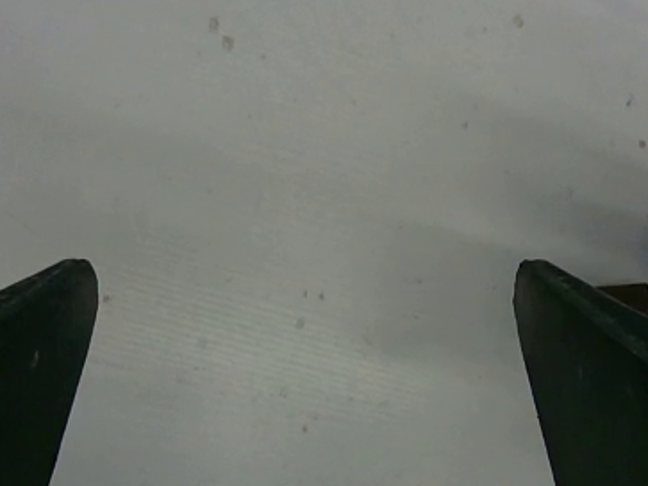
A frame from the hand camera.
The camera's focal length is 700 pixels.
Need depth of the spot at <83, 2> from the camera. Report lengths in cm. Maybe 30.8 cm.
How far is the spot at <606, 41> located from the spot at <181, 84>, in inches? Straight line: 10.7 in.
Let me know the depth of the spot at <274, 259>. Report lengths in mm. I'd estimate 319 mm.
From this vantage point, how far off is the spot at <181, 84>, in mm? Somewhere near 318 mm.
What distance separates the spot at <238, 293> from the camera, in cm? That's 31.0 cm.
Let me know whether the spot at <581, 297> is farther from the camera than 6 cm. Yes.
